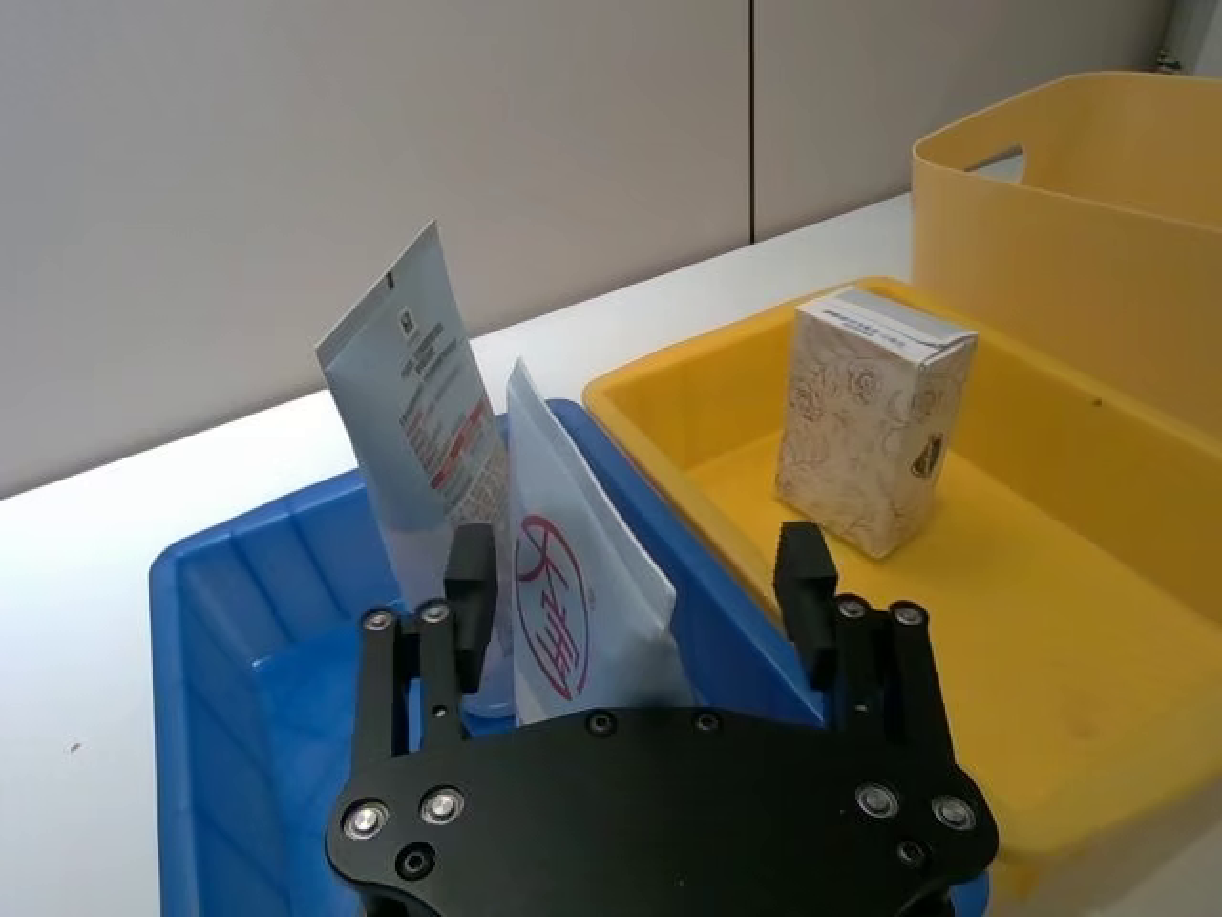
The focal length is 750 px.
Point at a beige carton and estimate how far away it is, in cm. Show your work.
Pixel: (875, 363)
Edges: (787, 401), (947, 444)
Size in the image = √((947 - 787)² + (444 - 401)²) = 166 px
Physical size ≈ 6.3 cm
Distance from the camera = focal length × physical size / size in the image = 750 × 6.3 / 166 = 28.5 cm
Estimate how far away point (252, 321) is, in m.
0.429
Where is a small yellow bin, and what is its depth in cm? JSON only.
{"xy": [1062, 558], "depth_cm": 30.5}
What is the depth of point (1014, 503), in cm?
32.9
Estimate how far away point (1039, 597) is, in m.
0.294
